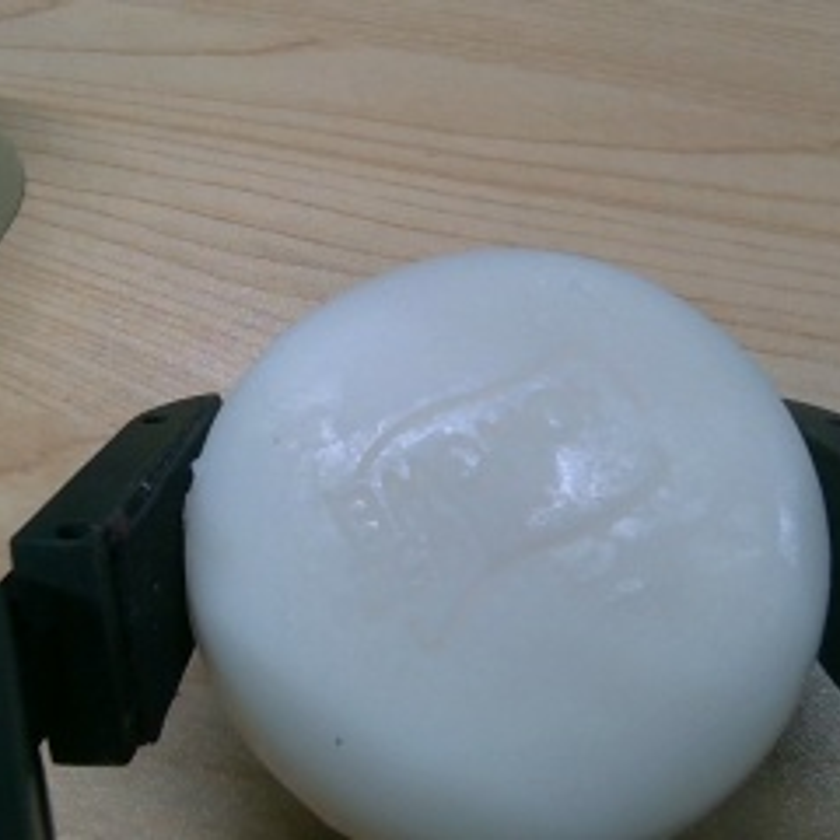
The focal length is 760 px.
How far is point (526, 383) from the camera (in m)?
0.074
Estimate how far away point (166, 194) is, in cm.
14.4
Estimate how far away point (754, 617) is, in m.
0.066
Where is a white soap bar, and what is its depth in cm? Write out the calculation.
Location: (509, 551)
Edges: (190, 546), (827, 546)
Span in the image = 827 − 190 = 637 px
Real span ≈ 6.1 cm
Depth = focal length × real span ÷ span in the image = 760 × 6.1 ÷ 637 = 7.3 cm
